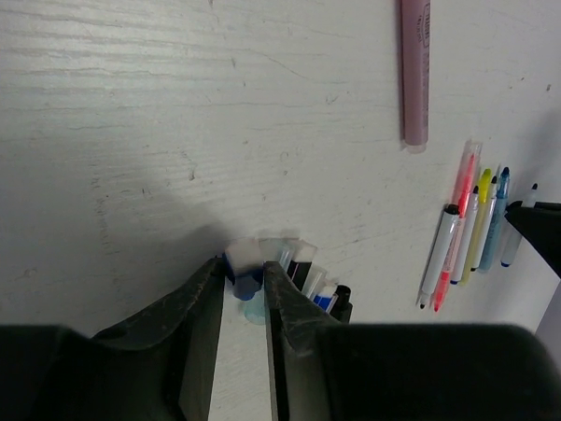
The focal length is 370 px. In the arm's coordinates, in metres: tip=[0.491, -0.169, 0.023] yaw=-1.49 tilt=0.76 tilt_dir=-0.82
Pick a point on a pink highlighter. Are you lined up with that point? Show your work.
Pink highlighter: pixel (414, 77)
Spot straight below the gripper: (242, 268)
Gap right in the image ≈ 0.096 m
Gap up in the image ≈ 0.070 m
Image right, in the arm's axes = (cos(yaw), sin(yaw)) = (cos(-1.49), sin(-1.49)) = (0.081, -0.997)
Image up, in the arm's axes = (-sin(yaw), cos(yaw)) = (0.997, 0.081)
Move = gap right × image right + gap up × image up = 0.096 × (0.081, -0.997) + 0.070 × (0.997, 0.081) = (0.078, -0.090) m
Goal = tip + move = (0.491, -0.169) + (0.078, -0.090) = (0.569, -0.259) m
Distance to move = √(0.078² + (-0.090)²) = 0.119 m
Lined up (within 0.02 m)? 0.119 ≥ 0.02, so no
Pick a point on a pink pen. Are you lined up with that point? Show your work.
Pink pen: pixel (472, 153)
Spot straight below the gripper: (242, 268)
Gap right in the image ≈ 0.187 m
Gap up in the image ≈ 0.020 m
Image right, in the arm's axes = (cos(yaw), sin(yaw)) = (cos(-1.49), sin(-1.49)) = (0.081, -0.997)
Image up, in the arm's axes = (-sin(yaw), cos(yaw)) = (0.997, 0.081)
Move = gap right × image right + gap up × image up = 0.187 × (0.081, -0.997) + 0.020 × (0.997, 0.081) = (0.035, -0.185) m
Goal = tip + move = (0.491, -0.169) + (0.035, -0.185) = (0.526, -0.354) m
Distance to move = √(0.035² + (-0.185)²) = 0.188 m
Lined up (within 0.02 m)? 0.188 ≥ 0.02, so no
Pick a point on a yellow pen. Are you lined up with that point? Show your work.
Yellow pen: pixel (484, 179)
Spot straight below the gripper: (242, 268)
Gap right in the image ≈ 0.215 m
Gap up in the image ≈ -0.003 m
Image right, in the arm's axes = (cos(yaw), sin(yaw)) = (cos(-1.49), sin(-1.49)) = (0.081, -0.997)
Image up, in the arm's axes = (-sin(yaw), cos(yaw)) = (0.997, 0.081)
Move = gap right × image right + gap up × image up = 0.215 × (0.081, -0.997) + (-0.003) × (0.997, 0.081) = (0.014, -0.215) m
Goal = tip + move = (0.491, -0.169) + (0.014, -0.215) = (0.505, -0.384) m
Distance to move = √(0.014² + (-0.215)²) = 0.215 m
Lined up (within 0.02 m)? 0.215 ≥ 0.02, so no
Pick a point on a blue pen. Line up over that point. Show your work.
Blue pen: pixel (487, 259)
Spot straight below the gripper: (242, 268)
Gap right in the image ≈ 0.262 m
Gap up in the image ≈ -0.085 m (as if seen from straight overhead; perspective puts the point's pixel above the landing spot)
Image right, in the arm's axes = (cos(yaw), sin(yaw)) = (cos(-1.49), sin(-1.49)) = (0.081, -0.997)
Image up, in the arm's axes = (-sin(yaw), cos(yaw)) = (0.997, 0.081)
Move = gap right × image right + gap up × image up = 0.262 × (0.081, -0.997) + (-0.085) × (0.997, 0.081) = (-0.064, -0.268) m
Goal = tip + move = (0.491, -0.169) + (-0.064, -0.268) = (0.427, -0.437) m
Distance to move = √((-0.064)² + (-0.268)²) = 0.276 m
Lined up before the move (within 0.02 m)? 0.276 ≥ 0.02, so no
